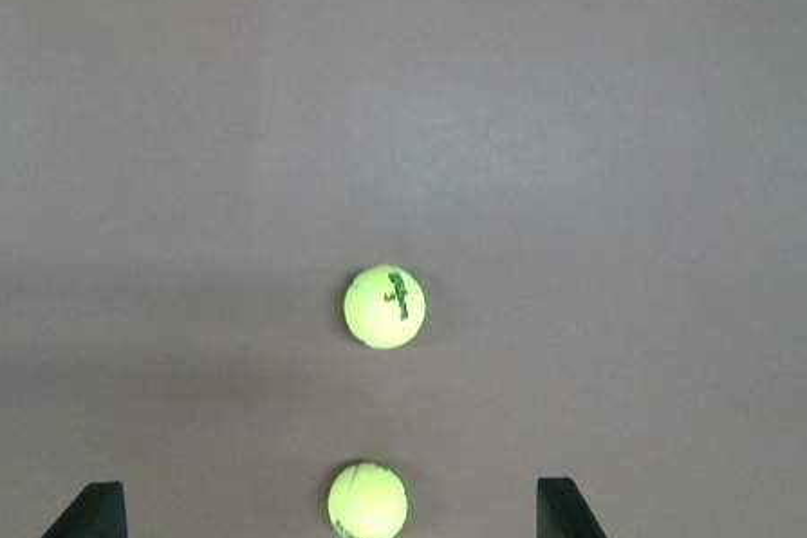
What movement along the gripper's own three axes takes its tips to the tennis ball at pixel (367,504)? [metres] Tell me briefly.
Move 0.006 metres to the right, 0.205 metres down and 0.387 metres forward.
